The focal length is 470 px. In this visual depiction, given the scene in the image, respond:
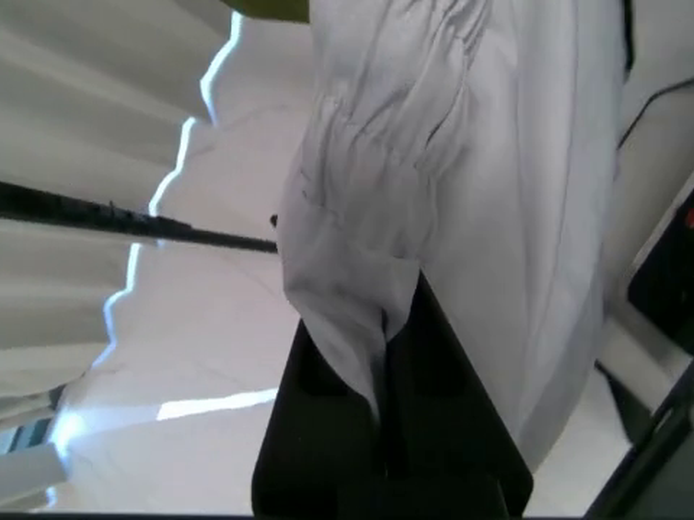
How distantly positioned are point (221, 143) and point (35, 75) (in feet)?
1.61

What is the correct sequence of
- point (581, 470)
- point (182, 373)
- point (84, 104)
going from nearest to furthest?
point (581, 470), point (84, 104), point (182, 373)

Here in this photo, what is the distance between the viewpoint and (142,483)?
1407 mm

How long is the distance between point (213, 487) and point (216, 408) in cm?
21.8

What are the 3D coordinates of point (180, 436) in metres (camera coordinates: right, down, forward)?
(-0.490, 0.521, 1.351)

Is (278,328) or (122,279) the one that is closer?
(278,328)

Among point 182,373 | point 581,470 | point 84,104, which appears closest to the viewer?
point 581,470

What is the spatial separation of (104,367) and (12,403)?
0.951ft

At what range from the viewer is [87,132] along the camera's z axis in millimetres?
1194

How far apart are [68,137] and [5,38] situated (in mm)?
265

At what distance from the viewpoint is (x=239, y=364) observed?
4.185 ft

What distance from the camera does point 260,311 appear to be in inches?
49.48

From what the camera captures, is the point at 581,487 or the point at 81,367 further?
the point at 81,367

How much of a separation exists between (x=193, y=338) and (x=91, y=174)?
544mm

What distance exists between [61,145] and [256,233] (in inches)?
21.47

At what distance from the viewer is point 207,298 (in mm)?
1349

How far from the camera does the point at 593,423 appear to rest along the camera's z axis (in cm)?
73.5

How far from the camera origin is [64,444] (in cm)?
160.6

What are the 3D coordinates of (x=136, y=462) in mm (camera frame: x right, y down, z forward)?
(-659, 637, 1428)

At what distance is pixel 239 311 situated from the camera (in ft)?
4.24

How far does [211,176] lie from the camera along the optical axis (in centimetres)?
138.6

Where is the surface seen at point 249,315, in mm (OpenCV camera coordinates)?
(-266, 152, 1271)

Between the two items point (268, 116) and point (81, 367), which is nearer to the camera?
point (268, 116)
